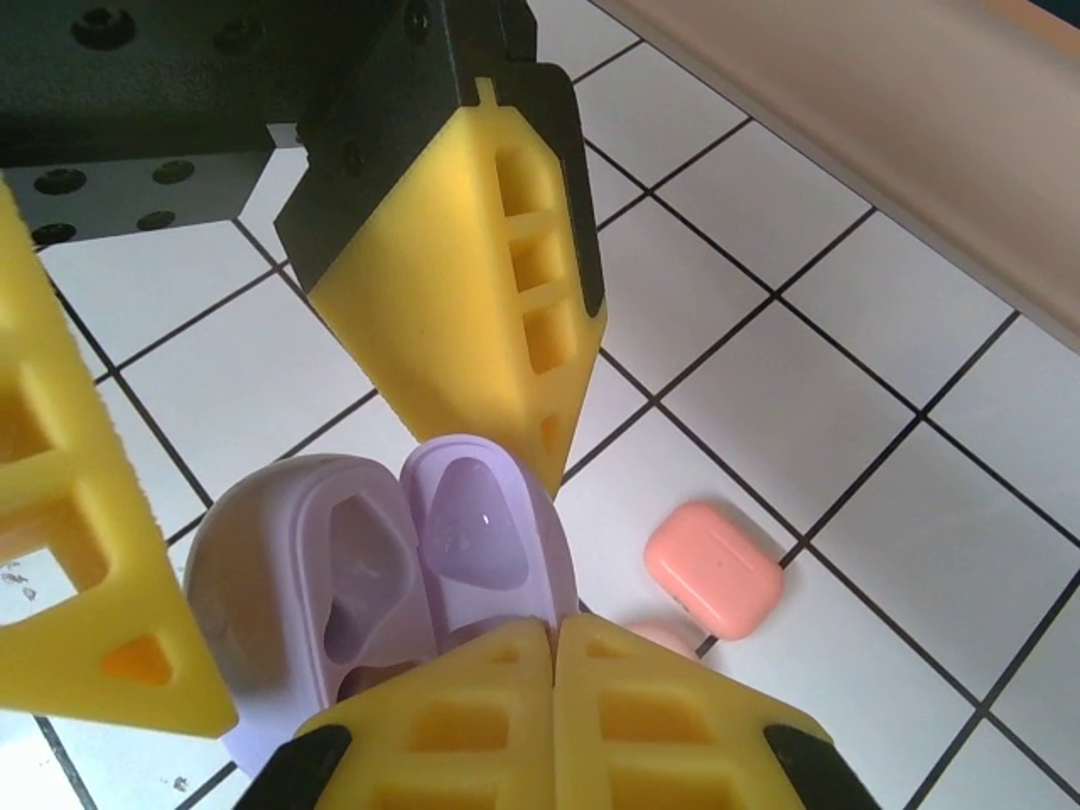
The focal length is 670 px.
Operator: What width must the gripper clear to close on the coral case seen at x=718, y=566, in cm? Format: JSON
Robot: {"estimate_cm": 5.9}
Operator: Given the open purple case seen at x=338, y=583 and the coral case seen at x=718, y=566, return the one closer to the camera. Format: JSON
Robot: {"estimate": "open purple case"}
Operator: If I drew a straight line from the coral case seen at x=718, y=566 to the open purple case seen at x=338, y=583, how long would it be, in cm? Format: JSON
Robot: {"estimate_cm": 23.7}
